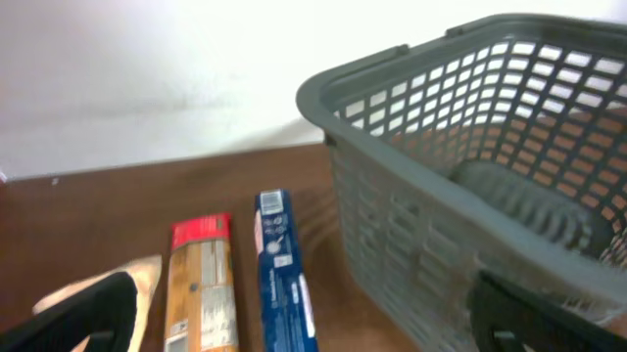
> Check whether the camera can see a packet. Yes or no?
yes
